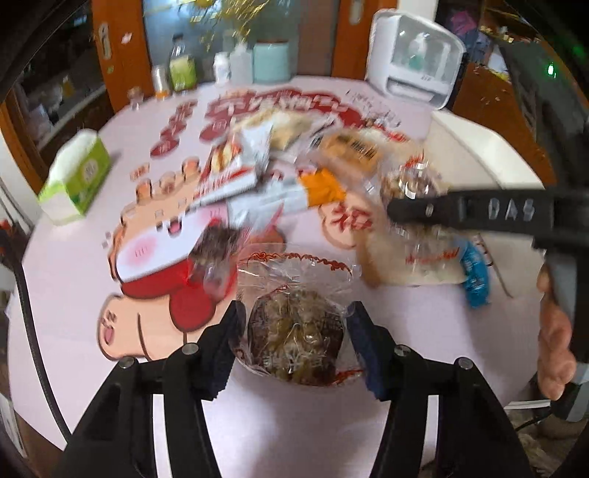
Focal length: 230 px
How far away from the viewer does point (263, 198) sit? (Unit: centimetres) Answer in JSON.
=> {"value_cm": 22.6}
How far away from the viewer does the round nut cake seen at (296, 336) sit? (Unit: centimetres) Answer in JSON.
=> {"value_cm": 10.4}
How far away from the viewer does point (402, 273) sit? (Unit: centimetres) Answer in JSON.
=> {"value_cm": 19.2}
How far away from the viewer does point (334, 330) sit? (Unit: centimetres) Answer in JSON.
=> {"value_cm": 10.8}
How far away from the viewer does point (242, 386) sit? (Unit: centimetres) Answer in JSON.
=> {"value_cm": 14.8}
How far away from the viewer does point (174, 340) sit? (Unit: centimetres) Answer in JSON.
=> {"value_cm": 16.2}
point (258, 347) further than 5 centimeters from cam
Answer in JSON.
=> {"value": true}
